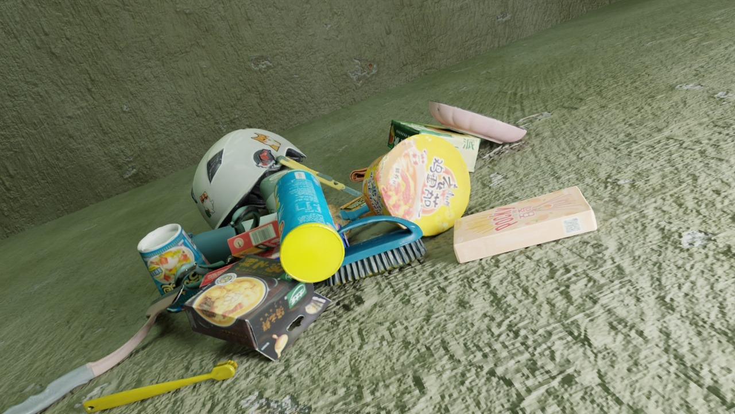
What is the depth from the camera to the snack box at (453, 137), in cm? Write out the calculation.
Edge pixels: (389, 130), (477, 155)
True size across the line of sight ~ 17.6 cm
Apparent size = sqrt((477 - 389)**2 + (155 - 130)**2) = 91 px
Focal length ~ 530 px
Distance = focal length * true size / apparent size = 530 * 17.6 / 91 = 102.5 cm
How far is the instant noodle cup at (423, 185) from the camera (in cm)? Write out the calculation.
Edge pixels: (362, 186), (470, 186)
True size across the line of sight ~ 15.6 cm
Apparent size = 470 - 362 = 108 px
Distance = focal length * true size / apparent size = 530 * 15.6 / 108 = 76.6 cm
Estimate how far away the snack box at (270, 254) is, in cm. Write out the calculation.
Edge pixels: (214, 271), (340, 265)
True size across the line of sight ~ 17.5 cm
Apparent size = sqrt((340 - 214)**2 + (271 - 265)**2) = 126 px
Distance = focal length * true size / apparent size = 530 * 17.5 / 126 = 73.6 cm
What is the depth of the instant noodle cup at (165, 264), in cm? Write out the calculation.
Edge pixels: (145, 235), (182, 309)
True size across the line of sight ~ 12.8 cm
Apparent size = sqrt((182 - 145)**2 + (309 - 235)**2) = 83 px
Distance = focal length * true size / apparent size = 530 * 12.8 / 83 = 81.7 cm
